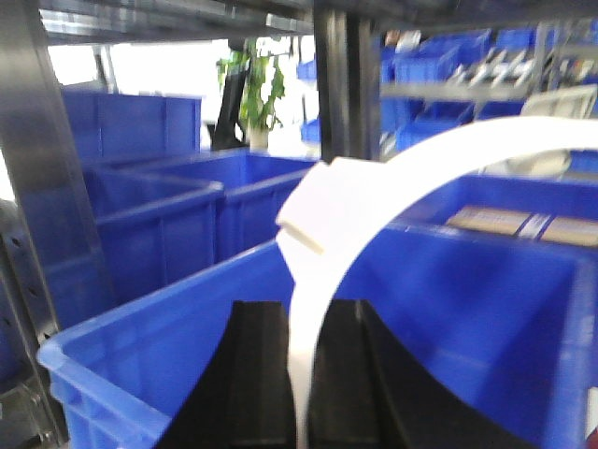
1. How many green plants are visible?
There is one green plant visible.
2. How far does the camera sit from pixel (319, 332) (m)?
0.100 metres
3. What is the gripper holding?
A long, curved white object.
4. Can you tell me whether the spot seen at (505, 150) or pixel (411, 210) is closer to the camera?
The spot seen at (505, 150)
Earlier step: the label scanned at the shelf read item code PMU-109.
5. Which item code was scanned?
The scanned item code was PMU-109.
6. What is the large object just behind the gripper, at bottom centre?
An open blue bin.
